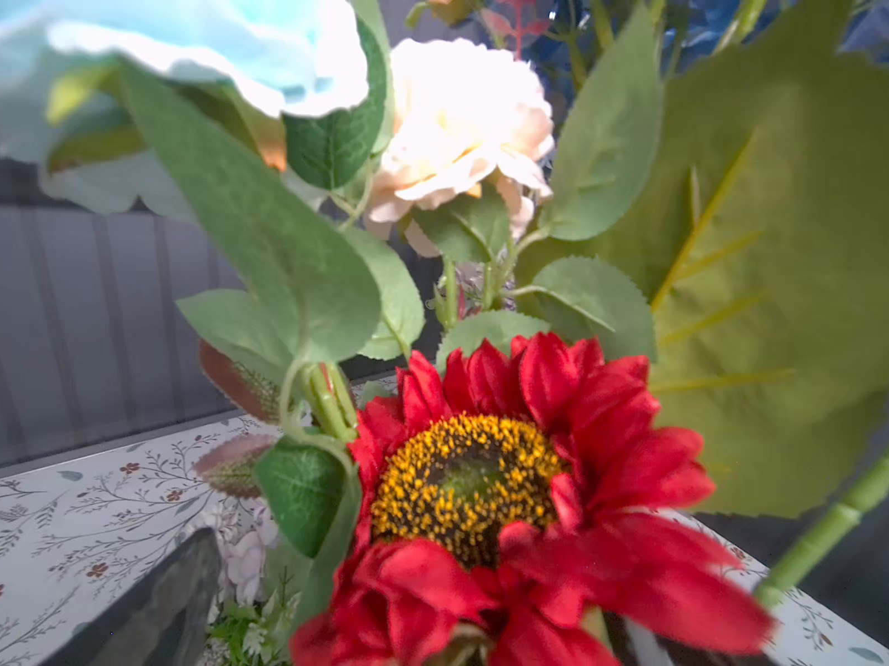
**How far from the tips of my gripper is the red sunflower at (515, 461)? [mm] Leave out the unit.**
36

